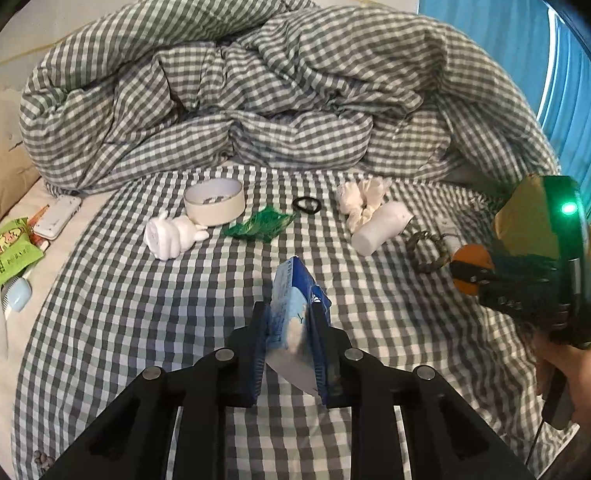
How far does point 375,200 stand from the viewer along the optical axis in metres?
0.325

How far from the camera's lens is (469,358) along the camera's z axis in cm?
18.8

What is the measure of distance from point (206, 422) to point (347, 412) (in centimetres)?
15.7

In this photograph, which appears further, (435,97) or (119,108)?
(435,97)

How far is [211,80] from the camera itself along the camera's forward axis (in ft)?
1.082

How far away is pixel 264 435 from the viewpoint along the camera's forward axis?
0.442 ft

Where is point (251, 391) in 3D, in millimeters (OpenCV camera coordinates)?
(-13, 45, 60)

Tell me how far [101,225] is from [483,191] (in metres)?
0.720

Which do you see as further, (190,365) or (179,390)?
(190,365)

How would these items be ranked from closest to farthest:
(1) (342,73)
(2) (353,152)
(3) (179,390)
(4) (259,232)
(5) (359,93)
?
(3) (179,390) → (4) (259,232) → (1) (342,73) → (5) (359,93) → (2) (353,152)

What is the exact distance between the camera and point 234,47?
0.327 meters

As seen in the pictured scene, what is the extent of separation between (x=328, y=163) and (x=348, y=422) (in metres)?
0.379

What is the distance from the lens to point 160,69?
0.276 m

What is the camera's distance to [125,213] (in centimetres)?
29.0

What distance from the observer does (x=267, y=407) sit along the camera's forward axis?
0.510ft

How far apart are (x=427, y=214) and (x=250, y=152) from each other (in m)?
0.326

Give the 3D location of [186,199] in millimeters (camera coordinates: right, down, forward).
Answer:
(-141, -54, 289)

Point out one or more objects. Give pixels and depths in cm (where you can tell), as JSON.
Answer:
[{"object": "orange", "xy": [470, 256], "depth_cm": 20.2}, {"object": "bunched duvet", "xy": [257, 98], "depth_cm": 35.9}, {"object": "blue tissue pack", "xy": [292, 282]}]
